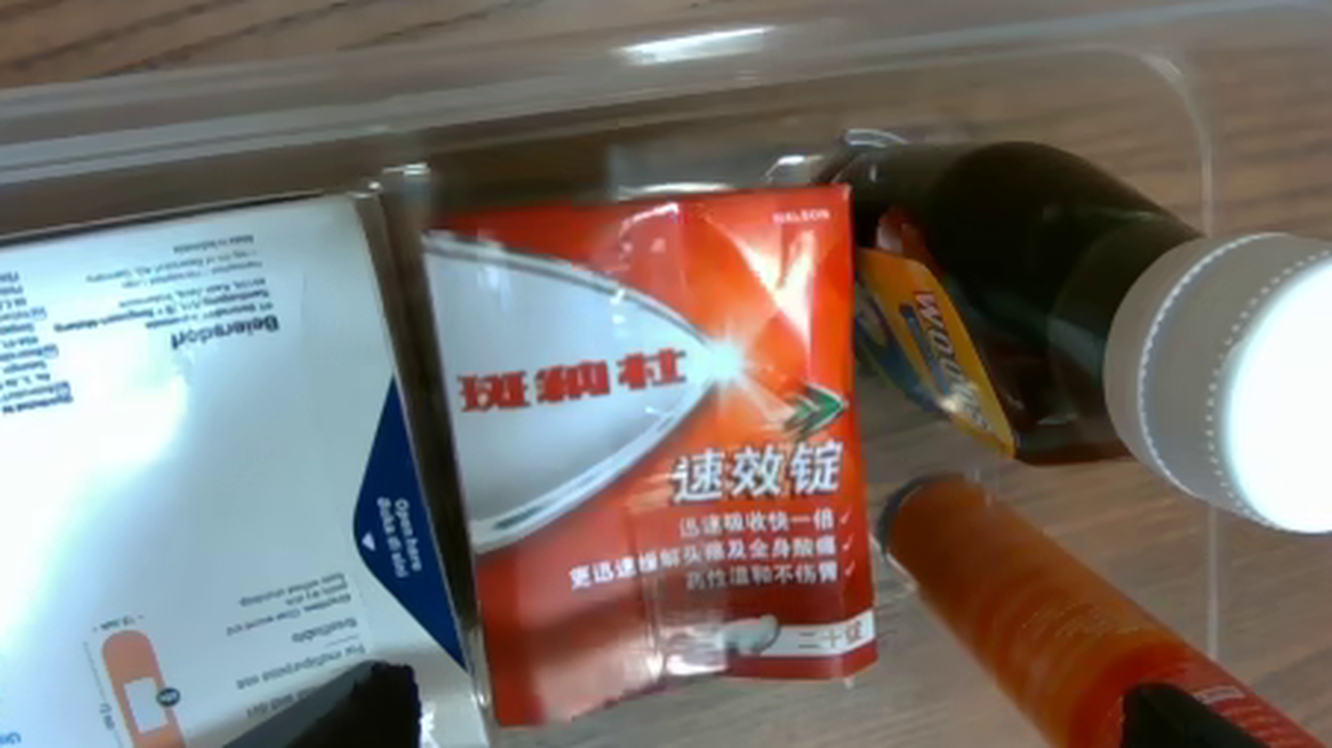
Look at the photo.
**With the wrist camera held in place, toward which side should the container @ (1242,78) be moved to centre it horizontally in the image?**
left

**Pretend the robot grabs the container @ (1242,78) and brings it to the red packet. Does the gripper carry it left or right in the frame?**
left

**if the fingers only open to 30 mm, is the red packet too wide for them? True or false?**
True.

